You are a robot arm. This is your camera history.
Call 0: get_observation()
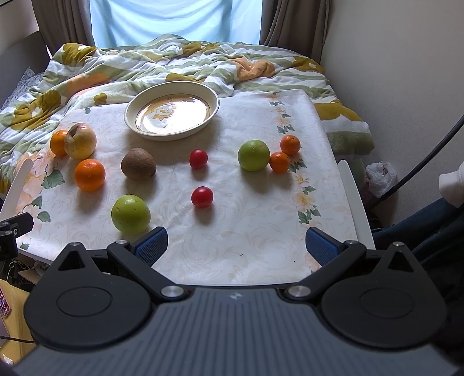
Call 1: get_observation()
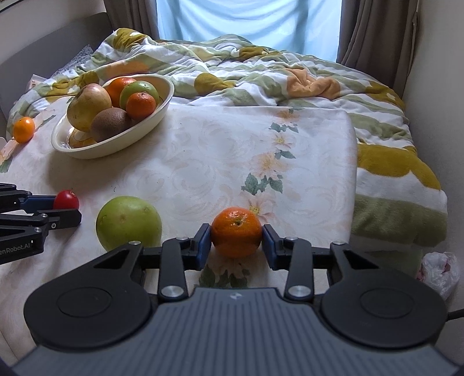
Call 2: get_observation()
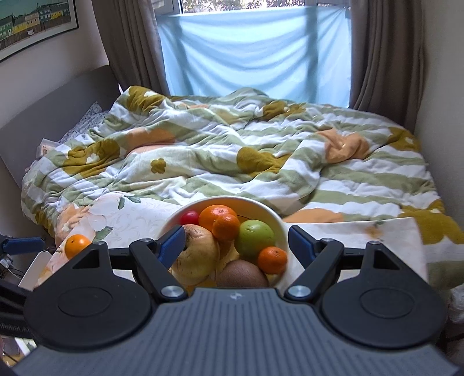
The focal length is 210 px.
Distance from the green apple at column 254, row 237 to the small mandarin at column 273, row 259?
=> Somewhere around 1.5 inches.
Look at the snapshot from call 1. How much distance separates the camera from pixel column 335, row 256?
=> Estimated at 3.0 inches.
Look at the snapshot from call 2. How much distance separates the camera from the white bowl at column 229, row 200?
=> Its depth is about 13.4 inches.
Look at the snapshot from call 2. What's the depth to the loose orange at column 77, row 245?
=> Around 10.8 inches.
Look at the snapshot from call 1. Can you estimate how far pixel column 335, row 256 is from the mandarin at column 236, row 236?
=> approx 2.4 inches
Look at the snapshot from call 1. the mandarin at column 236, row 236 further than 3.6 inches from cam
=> Yes.
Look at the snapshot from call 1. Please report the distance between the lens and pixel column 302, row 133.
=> Pixel column 302, row 133 sits about 9.7 inches away.
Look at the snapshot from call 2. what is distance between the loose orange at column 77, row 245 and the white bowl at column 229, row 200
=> About 10.7 inches.
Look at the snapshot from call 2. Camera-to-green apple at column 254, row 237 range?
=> It's roughly 10.1 inches from the lens.
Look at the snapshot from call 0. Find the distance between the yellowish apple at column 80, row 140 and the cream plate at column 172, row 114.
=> 7.7 inches
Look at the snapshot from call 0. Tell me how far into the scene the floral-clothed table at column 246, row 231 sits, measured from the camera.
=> I'd say 11.3 inches.
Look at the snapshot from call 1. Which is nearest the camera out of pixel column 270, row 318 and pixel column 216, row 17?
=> Pixel column 270, row 318.
